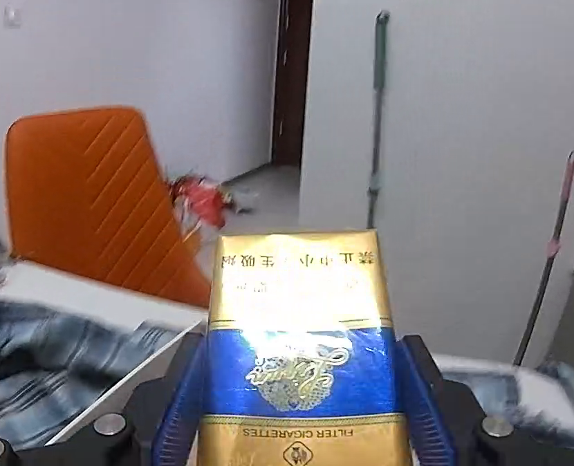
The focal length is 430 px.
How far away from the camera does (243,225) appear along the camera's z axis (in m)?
2.825

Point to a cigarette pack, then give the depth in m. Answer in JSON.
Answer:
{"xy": [303, 381], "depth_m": 0.105}

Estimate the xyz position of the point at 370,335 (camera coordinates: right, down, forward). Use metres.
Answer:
(0.022, 0.028, 0.111)

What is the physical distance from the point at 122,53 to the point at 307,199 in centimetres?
150.7

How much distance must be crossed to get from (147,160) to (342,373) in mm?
918

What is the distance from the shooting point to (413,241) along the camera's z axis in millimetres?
1324

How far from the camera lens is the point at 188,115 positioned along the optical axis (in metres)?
2.863

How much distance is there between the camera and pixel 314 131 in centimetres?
133.2

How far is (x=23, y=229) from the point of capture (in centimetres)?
74.4

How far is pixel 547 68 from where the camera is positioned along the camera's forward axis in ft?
3.274

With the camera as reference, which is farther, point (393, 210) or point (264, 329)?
point (393, 210)

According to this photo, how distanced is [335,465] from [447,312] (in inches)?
54.46

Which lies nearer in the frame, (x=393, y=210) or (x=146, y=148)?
(x=146, y=148)

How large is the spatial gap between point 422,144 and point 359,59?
1.063 ft

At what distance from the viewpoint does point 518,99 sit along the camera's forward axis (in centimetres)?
106.4

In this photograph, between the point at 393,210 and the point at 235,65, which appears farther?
the point at 235,65

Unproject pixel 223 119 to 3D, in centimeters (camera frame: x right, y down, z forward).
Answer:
(-51.1, -90.8, 331.7)

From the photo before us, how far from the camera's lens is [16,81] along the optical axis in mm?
1513
